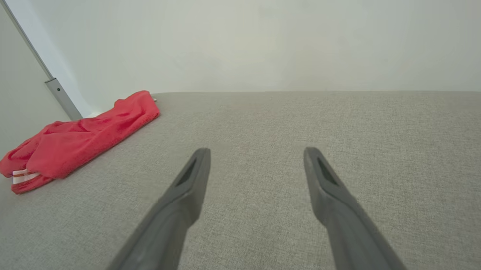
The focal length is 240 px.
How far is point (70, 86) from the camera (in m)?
0.949
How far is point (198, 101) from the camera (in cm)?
44.2
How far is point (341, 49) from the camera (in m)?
0.485
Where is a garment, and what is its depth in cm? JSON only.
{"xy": [78, 142], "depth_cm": 32.6}
